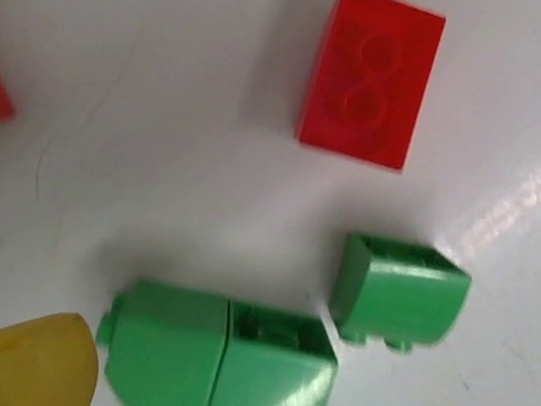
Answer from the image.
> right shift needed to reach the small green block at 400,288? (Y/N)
Y
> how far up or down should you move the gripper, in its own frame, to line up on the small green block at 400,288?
down 3.8 cm
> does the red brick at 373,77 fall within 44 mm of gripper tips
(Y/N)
N
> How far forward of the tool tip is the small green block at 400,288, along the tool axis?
about 5.6 cm
